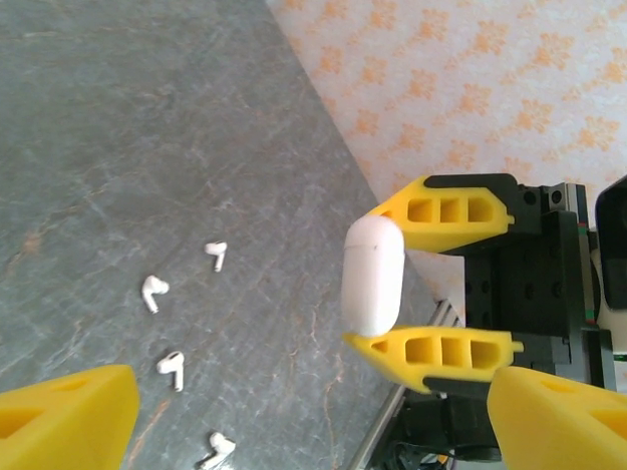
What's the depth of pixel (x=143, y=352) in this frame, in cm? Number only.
33.1
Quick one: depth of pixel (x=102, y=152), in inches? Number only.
14.7
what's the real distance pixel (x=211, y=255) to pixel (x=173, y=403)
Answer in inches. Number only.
6.0
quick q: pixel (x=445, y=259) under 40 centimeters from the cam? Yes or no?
no
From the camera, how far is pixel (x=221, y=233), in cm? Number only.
44.2
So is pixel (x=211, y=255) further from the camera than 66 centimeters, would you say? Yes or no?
no
